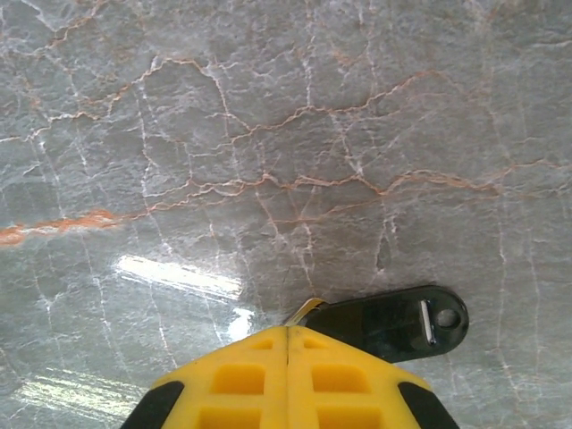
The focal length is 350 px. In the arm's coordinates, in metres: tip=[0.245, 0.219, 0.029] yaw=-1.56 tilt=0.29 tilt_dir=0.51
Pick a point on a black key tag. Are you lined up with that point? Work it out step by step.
Black key tag: pixel (393, 324)
Going straight down, the gripper lands at: (297, 315)
Error right in the picture: about 0.028 m
Error up in the picture: about 0.001 m
Picture right, in the arm's axes = (cos(yaw), sin(yaw)) = (cos(-1.56), sin(-1.56)) = (0.011, -1.000)
Picture up, in the arm's axes = (-sin(yaw), cos(yaw)) = (1.000, 0.011)
Move = error right * picture right + error up * picture up = 0.028 * (0.011, -1.000) + 0.001 * (1.000, 0.011) = (0.001, -0.028) m
New position = tip + move = (0.245, 0.219) + (0.001, -0.028) = (0.246, 0.191) m
Distance to move = sqrt(0.001^2 + (-0.028)^2) = 0.028 m
Lined up (within 0.02 m)? 0.028 >= 0.02, so no
